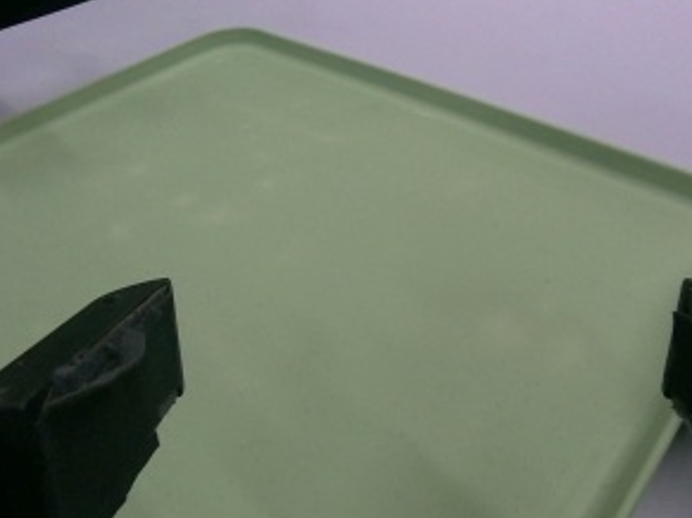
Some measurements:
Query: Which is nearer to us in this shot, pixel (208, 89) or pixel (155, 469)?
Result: pixel (155, 469)
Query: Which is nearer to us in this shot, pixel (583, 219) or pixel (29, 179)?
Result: pixel (583, 219)
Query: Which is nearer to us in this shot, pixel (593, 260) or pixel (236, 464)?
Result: pixel (236, 464)
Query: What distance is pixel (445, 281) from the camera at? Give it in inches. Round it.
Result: 8 inches
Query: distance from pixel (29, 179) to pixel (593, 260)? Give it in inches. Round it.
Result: 12 inches
